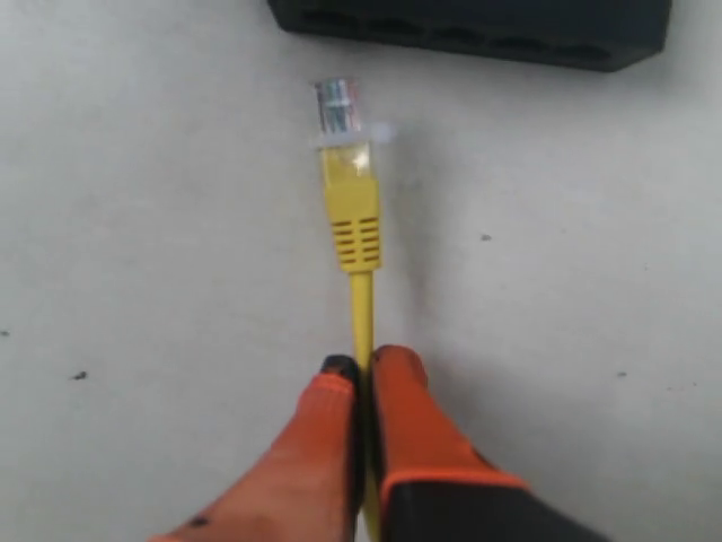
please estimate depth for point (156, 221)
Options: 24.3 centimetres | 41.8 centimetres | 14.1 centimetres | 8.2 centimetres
14.1 centimetres
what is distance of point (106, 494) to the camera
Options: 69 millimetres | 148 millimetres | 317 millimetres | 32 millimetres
148 millimetres
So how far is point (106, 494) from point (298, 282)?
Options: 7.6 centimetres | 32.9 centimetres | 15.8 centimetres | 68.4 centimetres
7.6 centimetres
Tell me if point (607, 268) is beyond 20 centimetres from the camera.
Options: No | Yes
No
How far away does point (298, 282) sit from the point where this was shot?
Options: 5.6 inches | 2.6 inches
5.6 inches
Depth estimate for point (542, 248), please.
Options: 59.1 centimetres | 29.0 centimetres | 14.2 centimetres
14.2 centimetres
